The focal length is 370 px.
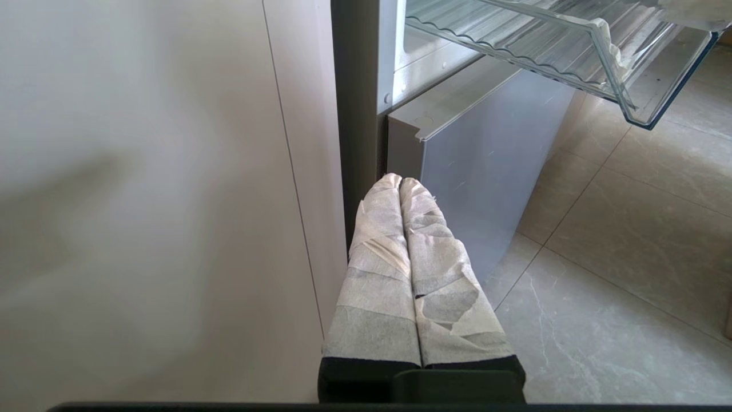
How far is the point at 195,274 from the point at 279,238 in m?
0.10

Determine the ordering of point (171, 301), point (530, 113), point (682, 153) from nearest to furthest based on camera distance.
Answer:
point (171, 301) → point (530, 113) → point (682, 153)

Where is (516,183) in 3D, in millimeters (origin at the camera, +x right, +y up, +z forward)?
(316, 55, 782)

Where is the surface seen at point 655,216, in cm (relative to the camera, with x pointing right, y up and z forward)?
(106.4, -2.5, 136.4)

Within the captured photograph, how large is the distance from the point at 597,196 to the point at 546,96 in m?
0.99

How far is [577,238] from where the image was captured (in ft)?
4.28

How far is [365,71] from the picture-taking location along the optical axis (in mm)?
388

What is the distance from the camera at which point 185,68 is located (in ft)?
0.84

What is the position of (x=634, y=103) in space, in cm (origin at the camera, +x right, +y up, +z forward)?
(24.4, 9.6, 33.7)

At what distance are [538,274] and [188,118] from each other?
1.20 meters

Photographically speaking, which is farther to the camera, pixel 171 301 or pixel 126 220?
pixel 171 301

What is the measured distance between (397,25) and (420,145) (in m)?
0.12

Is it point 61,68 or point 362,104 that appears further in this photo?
point 362,104

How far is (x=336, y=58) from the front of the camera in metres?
0.39

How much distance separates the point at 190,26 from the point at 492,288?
44.03 inches

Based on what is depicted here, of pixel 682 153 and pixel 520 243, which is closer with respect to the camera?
pixel 520 243

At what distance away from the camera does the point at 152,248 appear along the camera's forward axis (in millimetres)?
305

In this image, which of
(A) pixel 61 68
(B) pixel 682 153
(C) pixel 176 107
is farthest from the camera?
(B) pixel 682 153

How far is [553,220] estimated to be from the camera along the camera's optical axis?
4.449ft

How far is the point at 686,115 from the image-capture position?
5.780 ft

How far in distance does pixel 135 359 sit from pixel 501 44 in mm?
498

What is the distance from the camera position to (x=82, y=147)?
0.23 metres

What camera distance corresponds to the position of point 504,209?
81.8 cm
